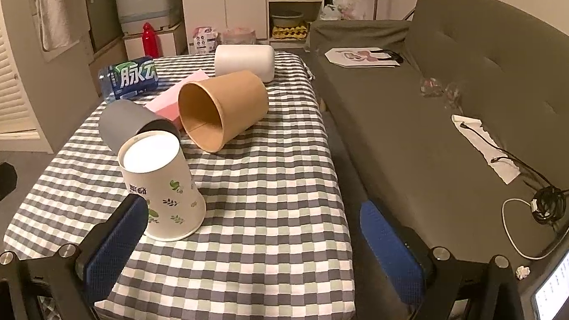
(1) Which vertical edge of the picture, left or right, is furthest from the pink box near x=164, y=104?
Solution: right
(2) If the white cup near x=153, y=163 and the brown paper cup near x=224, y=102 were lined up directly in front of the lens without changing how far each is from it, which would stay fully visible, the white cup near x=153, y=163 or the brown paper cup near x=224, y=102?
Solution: the white cup
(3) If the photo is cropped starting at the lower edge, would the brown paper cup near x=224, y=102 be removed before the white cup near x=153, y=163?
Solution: no
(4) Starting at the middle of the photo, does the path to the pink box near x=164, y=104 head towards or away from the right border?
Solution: away from
